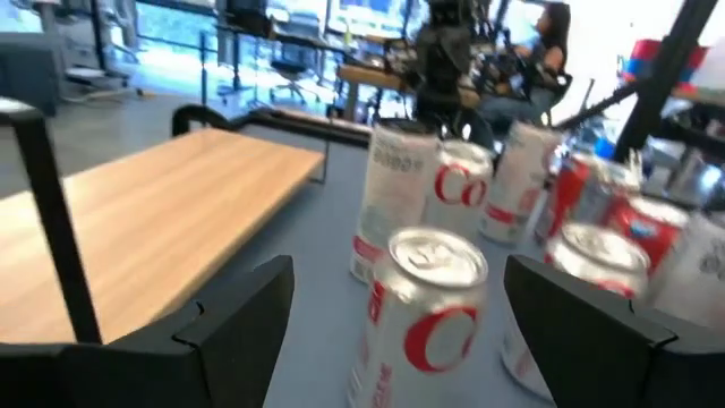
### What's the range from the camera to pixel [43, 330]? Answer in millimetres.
I'd estimate 196 millimetres.

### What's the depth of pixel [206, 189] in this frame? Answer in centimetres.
About 39 centimetres from the camera.

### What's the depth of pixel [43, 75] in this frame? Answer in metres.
2.52 metres or so.

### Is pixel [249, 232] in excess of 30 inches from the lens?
No.

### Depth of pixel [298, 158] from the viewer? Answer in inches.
That's 21 inches.

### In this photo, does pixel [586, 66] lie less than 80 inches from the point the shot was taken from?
No.

